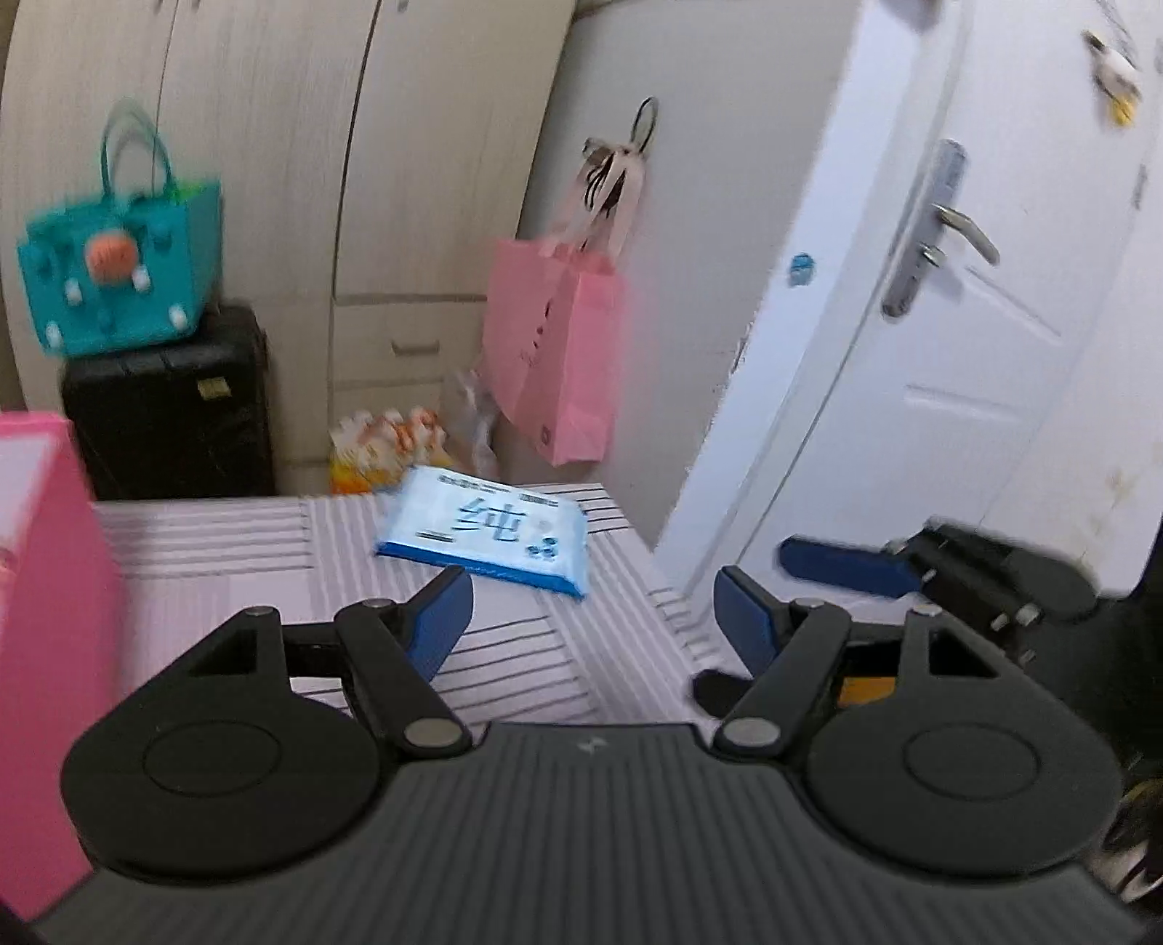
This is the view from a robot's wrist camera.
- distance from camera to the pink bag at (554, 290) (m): 0.713
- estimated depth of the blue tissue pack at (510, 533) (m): 0.324
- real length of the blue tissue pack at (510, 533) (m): 0.121
